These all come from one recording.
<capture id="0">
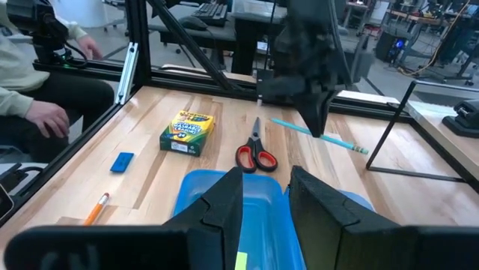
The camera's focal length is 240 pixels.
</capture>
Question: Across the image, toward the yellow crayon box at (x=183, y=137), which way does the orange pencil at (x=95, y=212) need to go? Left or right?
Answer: right

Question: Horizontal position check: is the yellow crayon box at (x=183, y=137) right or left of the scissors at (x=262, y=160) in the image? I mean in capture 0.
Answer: left

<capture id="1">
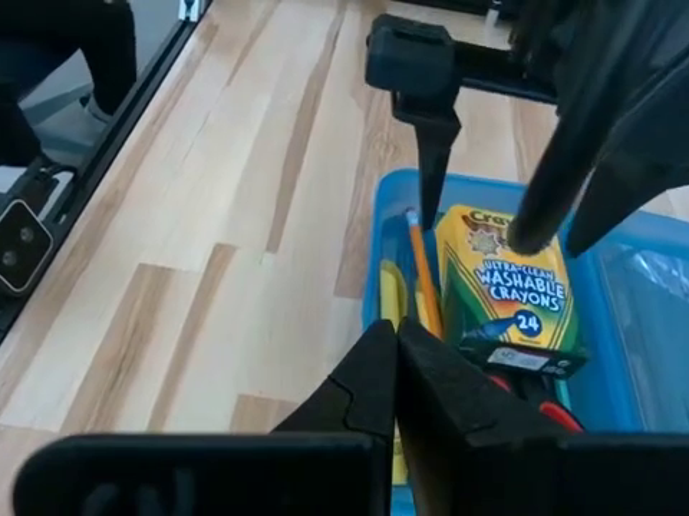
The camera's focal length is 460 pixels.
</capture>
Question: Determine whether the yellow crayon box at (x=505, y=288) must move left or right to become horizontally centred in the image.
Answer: left

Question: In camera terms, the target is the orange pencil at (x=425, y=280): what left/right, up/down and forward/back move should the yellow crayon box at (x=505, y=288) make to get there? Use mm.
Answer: 40 mm to the left; 3 mm up; 32 mm forward

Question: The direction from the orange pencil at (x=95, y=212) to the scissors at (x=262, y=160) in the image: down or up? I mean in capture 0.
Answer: up

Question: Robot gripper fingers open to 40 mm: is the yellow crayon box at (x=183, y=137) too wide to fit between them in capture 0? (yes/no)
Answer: yes

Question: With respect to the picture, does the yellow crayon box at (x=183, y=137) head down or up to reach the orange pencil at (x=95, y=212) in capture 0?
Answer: down

